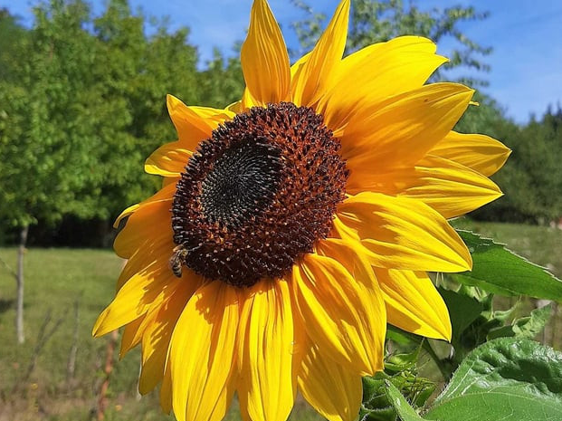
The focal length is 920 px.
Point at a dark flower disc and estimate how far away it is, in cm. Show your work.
Position in the image: (257, 196)
Opposite edges: (179, 273), (322, 121)
Size in the image = √((322 - 179)² + (273 - 121)²) = 209 px
Real size ≈ 9.7 cm
Depth = focal length × real size / size in the image = 920 × 9.7 / 209 = 42.7 cm
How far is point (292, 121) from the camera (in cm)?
43.4
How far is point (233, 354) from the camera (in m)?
0.401
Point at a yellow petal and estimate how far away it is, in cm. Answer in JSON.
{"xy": [269, 356], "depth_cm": 38.5}
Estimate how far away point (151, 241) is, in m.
0.467
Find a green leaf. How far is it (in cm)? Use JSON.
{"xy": [513, 273], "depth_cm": 38.5}
